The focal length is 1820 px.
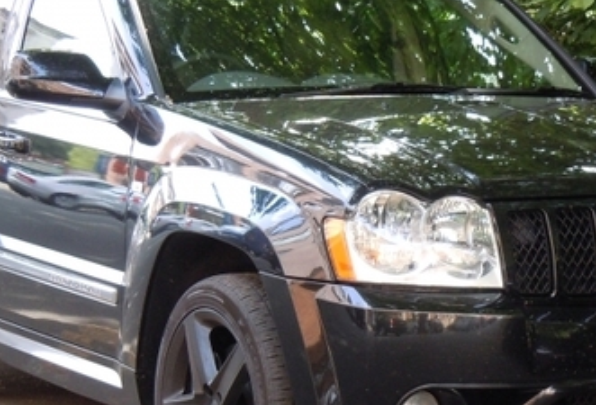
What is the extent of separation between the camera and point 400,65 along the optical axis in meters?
6.19

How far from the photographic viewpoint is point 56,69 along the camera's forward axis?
581cm

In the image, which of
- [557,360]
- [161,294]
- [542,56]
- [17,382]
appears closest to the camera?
[557,360]

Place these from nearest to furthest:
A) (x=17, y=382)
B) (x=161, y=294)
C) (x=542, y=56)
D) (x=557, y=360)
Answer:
(x=557, y=360) < (x=161, y=294) < (x=542, y=56) < (x=17, y=382)

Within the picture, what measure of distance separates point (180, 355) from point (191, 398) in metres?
0.13

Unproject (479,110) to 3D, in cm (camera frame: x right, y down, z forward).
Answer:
(57, -29, 569)

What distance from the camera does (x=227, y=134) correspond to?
5.28m

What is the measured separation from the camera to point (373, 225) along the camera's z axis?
4758 millimetres

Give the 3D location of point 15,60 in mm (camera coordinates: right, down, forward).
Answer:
(-937, -472, 6065)

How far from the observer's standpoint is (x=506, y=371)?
15.3 ft

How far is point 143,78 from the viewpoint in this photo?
580 centimetres

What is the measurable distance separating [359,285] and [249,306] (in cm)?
43

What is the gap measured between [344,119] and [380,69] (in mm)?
745

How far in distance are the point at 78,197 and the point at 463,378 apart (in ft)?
5.77

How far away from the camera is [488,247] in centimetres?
473

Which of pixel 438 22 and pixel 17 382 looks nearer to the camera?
pixel 438 22

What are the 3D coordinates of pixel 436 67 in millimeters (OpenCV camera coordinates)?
(478, -466, 6266)

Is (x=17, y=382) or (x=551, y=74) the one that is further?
(x=17, y=382)

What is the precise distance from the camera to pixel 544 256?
4751 millimetres

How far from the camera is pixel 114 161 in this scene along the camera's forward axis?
5.73 meters

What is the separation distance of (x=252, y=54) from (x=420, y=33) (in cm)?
72

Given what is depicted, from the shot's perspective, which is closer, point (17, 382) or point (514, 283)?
point (514, 283)

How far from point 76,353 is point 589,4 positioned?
2706mm
